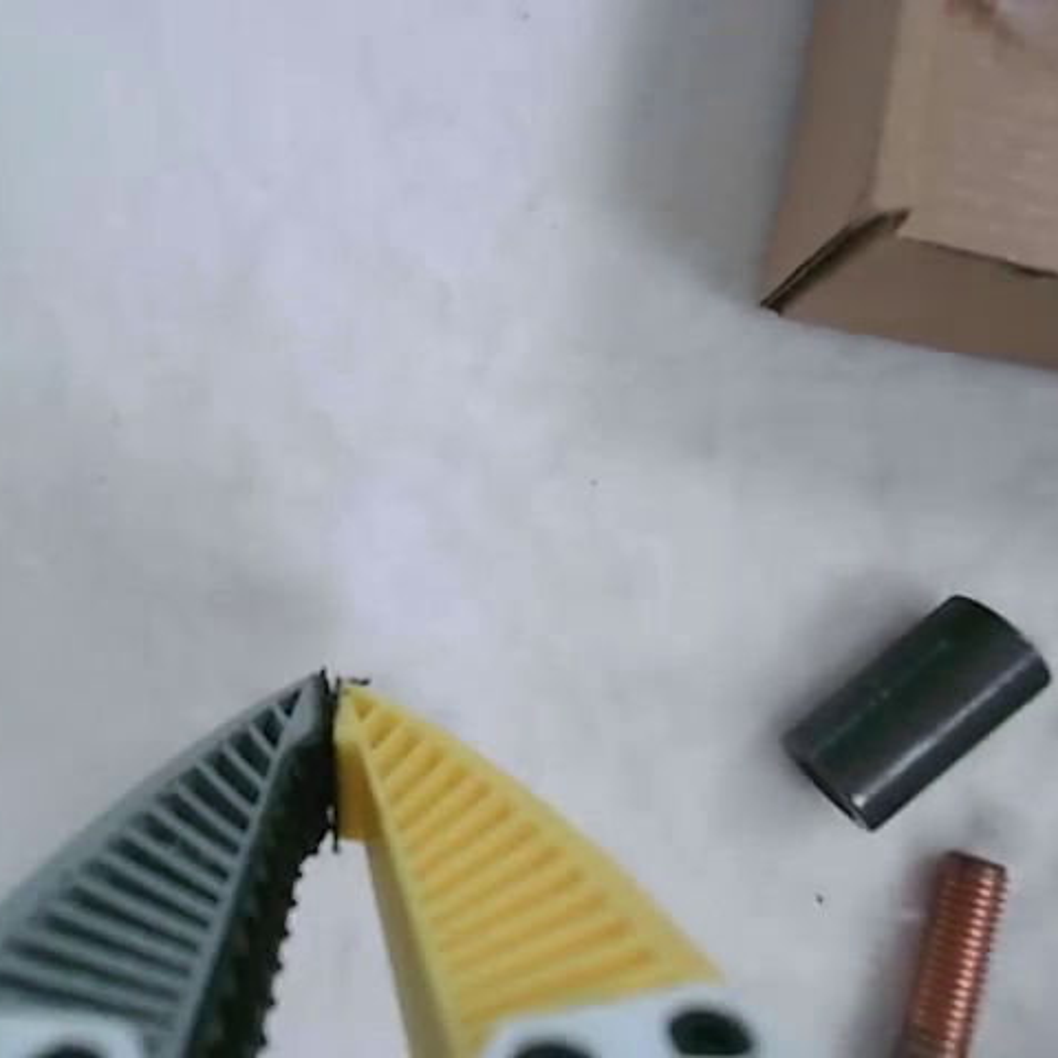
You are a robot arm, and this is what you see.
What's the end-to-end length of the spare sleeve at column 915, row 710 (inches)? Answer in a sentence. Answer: The longest visible dimension of the spare sleeve at column 915, row 710 is 1.4 inches.
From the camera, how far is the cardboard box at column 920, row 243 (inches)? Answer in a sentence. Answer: The cardboard box at column 920, row 243 appears at a camera distance of 4.6 inches.
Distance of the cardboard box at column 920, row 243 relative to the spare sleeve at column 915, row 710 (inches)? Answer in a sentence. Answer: A string stretched from the spare sleeve at column 915, row 710 to the cardboard box at column 920, row 243 would measure 2.5 inches.
